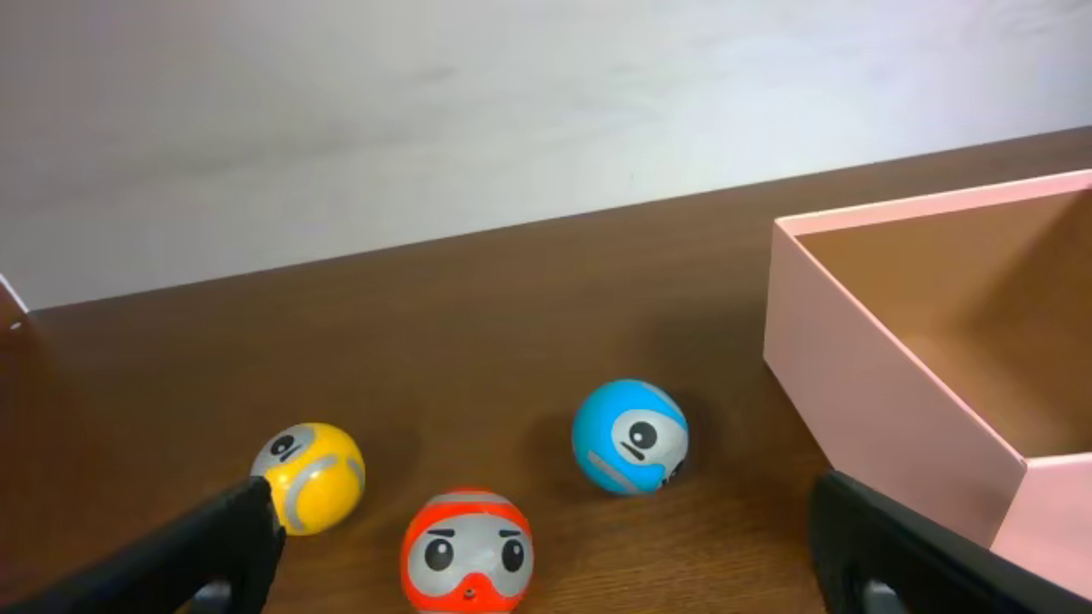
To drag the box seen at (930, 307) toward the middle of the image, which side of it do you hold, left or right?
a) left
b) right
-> a
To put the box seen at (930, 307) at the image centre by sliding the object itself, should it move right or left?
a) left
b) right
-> a
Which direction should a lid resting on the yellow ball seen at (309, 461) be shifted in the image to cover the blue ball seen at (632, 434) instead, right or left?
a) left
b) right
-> b
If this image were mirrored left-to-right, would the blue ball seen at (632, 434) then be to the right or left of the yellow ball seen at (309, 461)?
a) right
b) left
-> b
